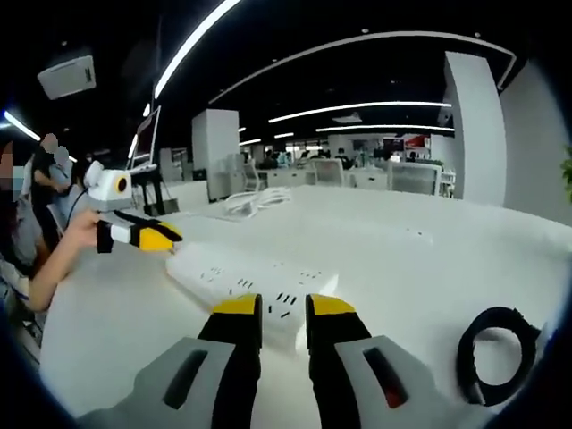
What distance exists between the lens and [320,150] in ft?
16.719

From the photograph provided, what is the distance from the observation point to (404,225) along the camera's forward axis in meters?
0.378

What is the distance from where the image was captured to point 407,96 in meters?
3.093

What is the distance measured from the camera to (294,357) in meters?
0.120

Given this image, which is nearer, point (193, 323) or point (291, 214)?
point (193, 323)

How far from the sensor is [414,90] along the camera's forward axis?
275.9 centimetres

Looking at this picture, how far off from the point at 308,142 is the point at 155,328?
556.7 cm

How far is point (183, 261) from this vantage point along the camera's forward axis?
0.225 metres

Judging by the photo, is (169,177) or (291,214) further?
(169,177)

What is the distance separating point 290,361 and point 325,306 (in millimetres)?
69

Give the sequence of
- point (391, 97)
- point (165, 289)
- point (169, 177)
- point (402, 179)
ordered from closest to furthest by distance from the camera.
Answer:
point (165, 289) < point (402, 179) < point (391, 97) < point (169, 177)

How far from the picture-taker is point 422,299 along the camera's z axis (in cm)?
15.6

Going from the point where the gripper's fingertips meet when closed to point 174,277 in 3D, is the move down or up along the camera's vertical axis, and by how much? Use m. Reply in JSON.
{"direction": "down", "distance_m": 0.031}

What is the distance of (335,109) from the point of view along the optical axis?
4.375 metres

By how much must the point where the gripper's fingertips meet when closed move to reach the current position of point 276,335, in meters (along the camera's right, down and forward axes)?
(-0.017, 0.041, 0.002)

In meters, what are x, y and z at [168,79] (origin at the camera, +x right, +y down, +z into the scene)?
(-2.030, -2.373, 2.210)

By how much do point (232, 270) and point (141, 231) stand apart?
0.146 m

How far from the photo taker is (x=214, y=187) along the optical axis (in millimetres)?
4543

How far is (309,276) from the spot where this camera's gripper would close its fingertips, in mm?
55

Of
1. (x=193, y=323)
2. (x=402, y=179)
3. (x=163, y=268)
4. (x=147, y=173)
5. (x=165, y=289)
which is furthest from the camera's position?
(x=402, y=179)

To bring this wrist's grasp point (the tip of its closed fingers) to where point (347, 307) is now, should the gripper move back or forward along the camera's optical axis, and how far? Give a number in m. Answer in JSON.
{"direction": "back", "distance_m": 0.035}

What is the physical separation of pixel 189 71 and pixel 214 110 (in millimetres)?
1749

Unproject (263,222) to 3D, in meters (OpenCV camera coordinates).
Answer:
(-0.053, 0.019, 0.475)

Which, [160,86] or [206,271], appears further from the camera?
[160,86]

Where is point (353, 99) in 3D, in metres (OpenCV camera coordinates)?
(1.739, -2.894, 3.918)

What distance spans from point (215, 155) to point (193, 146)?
38.83 inches

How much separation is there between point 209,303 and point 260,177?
3.533 metres
